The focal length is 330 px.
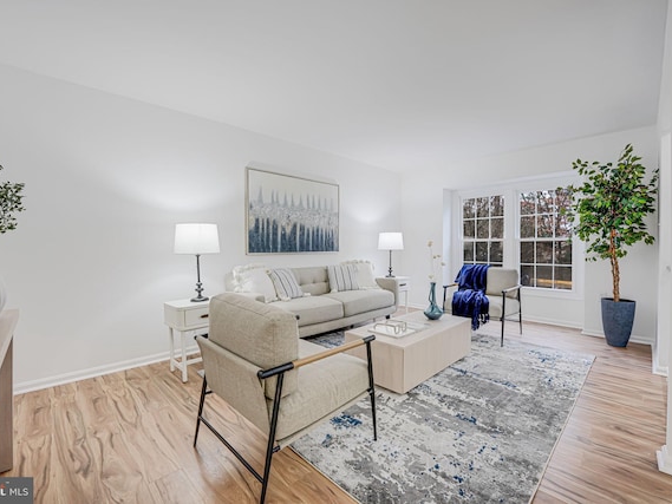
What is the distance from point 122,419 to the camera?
2191 mm

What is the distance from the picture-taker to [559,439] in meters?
2.01

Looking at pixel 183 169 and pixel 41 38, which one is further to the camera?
pixel 183 169

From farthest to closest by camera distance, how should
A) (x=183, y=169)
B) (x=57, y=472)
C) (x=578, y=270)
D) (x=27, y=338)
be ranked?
1. (x=578, y=270)
2. (x=183, y=169)
3. (x=27, y=338)
4. (x=57, y=472)

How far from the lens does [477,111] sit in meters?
3.45

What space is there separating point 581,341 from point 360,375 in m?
3.47

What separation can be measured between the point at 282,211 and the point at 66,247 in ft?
7.49

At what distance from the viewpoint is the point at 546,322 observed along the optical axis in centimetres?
488

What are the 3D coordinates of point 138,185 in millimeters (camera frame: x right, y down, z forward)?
(-1870, -628, 3135)

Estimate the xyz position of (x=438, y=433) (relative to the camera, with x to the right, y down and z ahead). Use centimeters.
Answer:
(62, 111, 205)

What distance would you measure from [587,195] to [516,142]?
1.09m

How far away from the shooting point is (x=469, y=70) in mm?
2640

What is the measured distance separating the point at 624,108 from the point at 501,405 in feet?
10.5

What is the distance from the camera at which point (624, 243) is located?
402cm

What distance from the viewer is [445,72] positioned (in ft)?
8.79

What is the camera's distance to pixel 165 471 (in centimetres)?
170

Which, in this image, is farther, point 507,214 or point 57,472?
point 507,214

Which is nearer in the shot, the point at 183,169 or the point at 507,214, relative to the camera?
the point at 183,169

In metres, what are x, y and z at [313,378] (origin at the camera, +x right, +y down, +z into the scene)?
(-0.12, 0.65, 1.72)

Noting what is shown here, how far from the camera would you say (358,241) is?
549 cm

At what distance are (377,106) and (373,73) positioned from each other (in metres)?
0.66

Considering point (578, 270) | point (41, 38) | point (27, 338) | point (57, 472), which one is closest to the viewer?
point (57, 472)

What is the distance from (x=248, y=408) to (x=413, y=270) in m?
4.86
